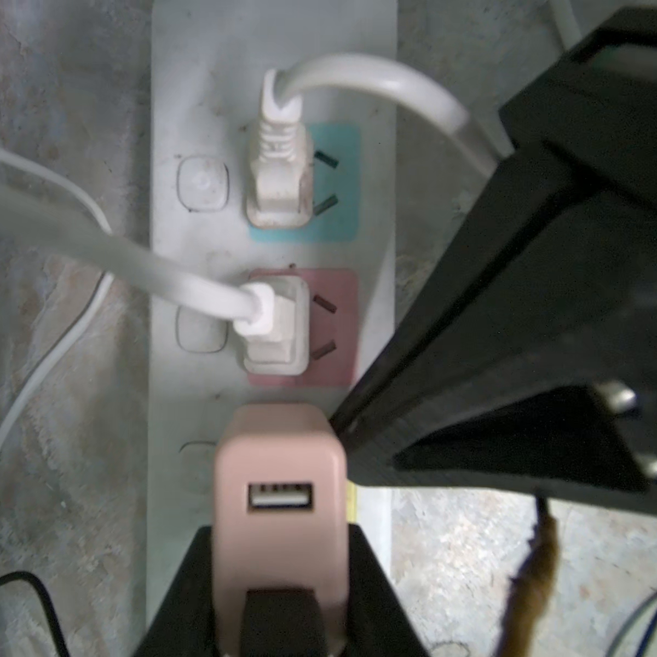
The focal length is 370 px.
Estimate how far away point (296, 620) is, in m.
0.06
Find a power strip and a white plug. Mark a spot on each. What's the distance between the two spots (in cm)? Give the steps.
Power strip: pixel (217, 44), depth ~ 11.4 cm
White plug: pixel (280, 197), depth ~ 10.6 cm
Gap in the image plane ~ 5.1 cm
Depth gap = 11.4 - 10.6 = 0.8 cm
Distance = sqrt(gap in the image plane**2 + depth gap**2) = sqrt(5.1**2 + 0.8**2) = 5.2 cm
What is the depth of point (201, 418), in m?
0.12
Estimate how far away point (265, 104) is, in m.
0.09
